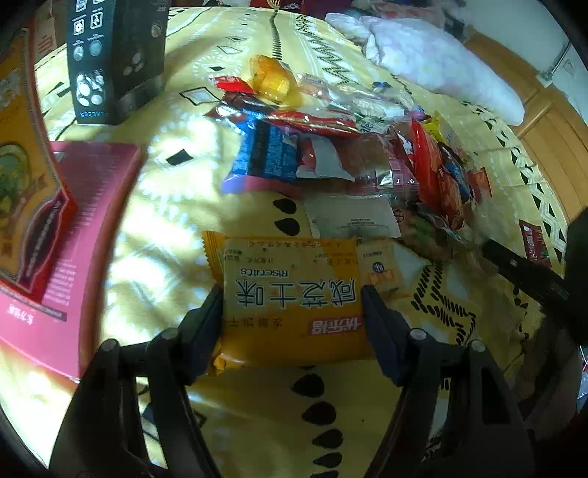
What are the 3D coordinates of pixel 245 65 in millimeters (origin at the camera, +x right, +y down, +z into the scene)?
(-68, -257, 269)

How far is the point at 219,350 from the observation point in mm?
86

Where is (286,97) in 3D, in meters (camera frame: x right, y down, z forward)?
(-0.005, -0.168, 0.242)

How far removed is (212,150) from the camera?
0.174 meters

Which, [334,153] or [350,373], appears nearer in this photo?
[350,373]

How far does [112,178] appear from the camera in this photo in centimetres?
12.6

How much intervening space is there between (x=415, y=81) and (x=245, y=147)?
0.676 metres

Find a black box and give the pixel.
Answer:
(113, 55)

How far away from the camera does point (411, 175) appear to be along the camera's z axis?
0.168 m

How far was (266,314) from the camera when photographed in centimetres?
9.3

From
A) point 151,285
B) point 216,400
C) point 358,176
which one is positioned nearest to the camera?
point 216,400

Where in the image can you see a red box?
(85, 228)

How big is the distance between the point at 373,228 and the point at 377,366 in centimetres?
10.4

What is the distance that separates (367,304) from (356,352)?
2.3cm

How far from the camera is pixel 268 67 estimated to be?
0.729ft

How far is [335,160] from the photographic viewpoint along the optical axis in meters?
0.175

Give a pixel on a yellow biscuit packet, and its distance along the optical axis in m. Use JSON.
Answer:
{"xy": [294, 290], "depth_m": 0.099}

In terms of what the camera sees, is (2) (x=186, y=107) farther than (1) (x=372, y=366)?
Yes

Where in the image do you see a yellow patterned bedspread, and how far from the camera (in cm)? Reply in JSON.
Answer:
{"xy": [176, 205], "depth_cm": 14.4}

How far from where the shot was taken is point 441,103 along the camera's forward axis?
18.77 inches
